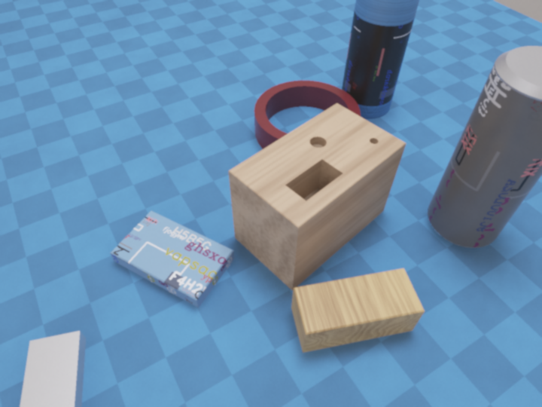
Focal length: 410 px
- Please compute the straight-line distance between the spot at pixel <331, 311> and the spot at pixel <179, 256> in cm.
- 11 cm
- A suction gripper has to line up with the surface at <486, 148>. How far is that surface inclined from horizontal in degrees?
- 90°
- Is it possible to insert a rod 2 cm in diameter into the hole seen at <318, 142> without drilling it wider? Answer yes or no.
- no
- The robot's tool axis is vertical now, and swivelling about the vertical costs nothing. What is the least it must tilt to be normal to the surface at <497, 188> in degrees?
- 90°
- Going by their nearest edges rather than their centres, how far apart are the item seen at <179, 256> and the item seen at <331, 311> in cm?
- 5 cm
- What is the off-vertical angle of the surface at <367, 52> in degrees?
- 0°
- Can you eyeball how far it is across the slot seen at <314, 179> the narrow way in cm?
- 2 cm
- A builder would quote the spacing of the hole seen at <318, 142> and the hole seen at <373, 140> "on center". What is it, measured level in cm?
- 4 cm
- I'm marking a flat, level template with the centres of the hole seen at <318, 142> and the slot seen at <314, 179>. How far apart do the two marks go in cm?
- 3 cm
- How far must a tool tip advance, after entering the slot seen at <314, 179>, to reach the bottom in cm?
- 3 cm
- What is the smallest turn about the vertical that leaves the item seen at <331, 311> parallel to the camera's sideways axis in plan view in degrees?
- 11°
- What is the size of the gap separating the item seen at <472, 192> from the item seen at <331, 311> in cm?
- 6 cm
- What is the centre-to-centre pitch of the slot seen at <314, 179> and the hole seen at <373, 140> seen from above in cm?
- 6 cm
